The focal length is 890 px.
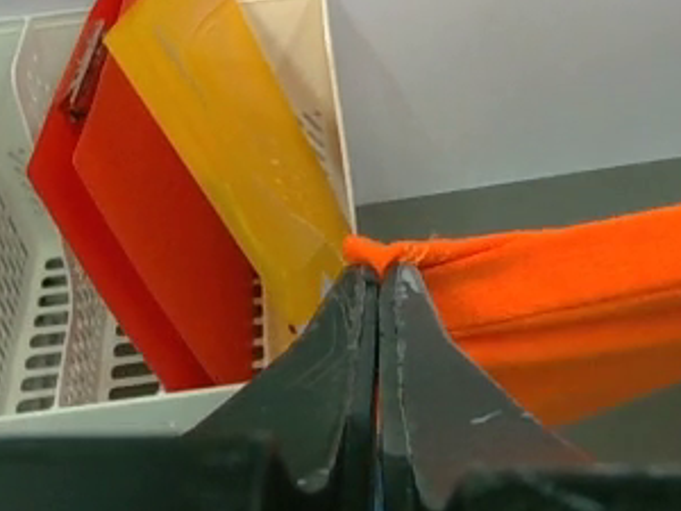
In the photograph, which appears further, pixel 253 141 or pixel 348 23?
pixel 348 23

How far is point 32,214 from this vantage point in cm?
84.5

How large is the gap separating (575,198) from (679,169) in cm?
12.0

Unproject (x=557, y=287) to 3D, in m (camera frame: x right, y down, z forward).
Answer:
(0.038, 0.005, 0.155)

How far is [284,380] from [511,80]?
0.76m

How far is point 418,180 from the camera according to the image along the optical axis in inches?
35.40

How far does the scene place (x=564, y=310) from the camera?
0.15 meters

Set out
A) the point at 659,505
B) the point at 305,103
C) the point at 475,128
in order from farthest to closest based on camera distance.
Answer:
the point at 475,128
the point at 305,103
the point at 659,505

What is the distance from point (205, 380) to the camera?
2.260 feet

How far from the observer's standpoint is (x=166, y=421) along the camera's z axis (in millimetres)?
698

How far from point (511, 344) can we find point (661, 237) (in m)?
0.03

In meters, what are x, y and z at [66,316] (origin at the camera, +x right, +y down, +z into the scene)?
(-0.250, 0.055, 0.830)

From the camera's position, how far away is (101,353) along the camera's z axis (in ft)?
2.64

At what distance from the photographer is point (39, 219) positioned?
33.44 inches

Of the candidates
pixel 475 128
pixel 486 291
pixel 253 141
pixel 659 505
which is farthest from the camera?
pixel 475 128

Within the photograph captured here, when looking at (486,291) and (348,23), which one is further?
(348,23)

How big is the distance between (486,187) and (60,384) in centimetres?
45.1

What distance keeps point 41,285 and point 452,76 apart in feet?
1.43

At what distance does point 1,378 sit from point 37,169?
312 millimetres

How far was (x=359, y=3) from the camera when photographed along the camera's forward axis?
73.7cm

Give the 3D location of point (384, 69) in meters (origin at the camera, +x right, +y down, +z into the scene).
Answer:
(0.041, -0.169, 0.791)

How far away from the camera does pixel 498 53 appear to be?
79.2 centimetres
